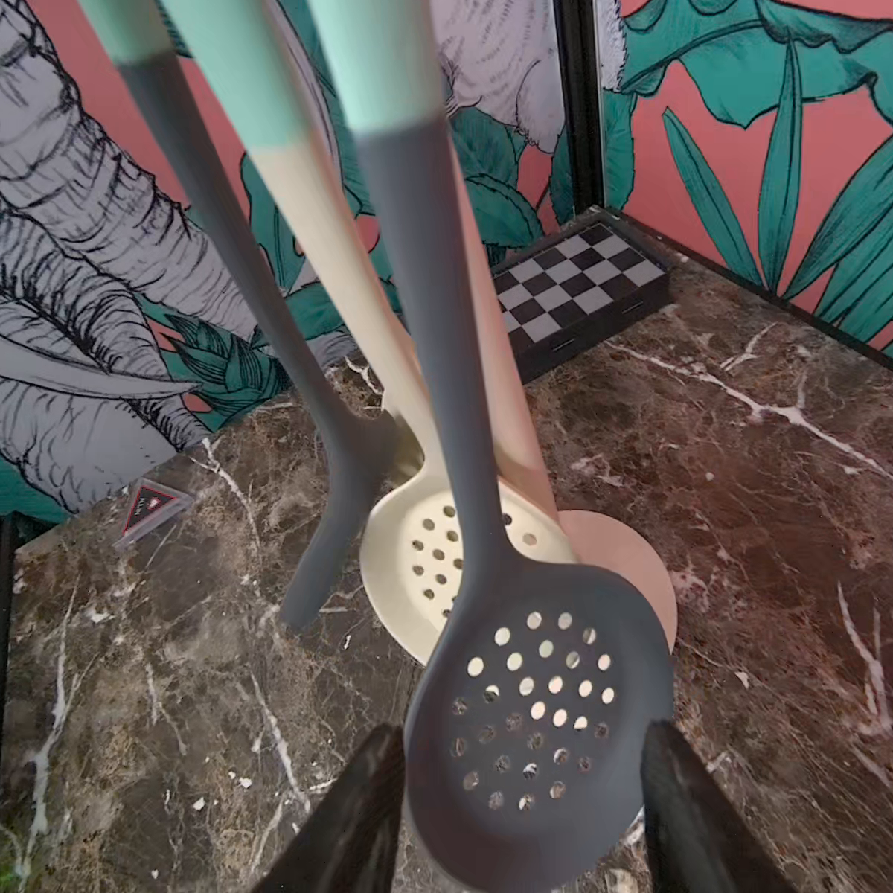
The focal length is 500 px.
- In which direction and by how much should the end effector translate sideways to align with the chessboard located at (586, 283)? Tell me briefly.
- 6.1 centimeters right to line up with the chessboard.
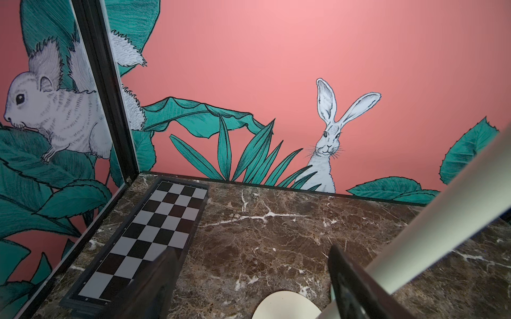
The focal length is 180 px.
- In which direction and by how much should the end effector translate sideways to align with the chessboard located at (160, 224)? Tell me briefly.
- 17.0 centimeters left to line up with the chessboard.
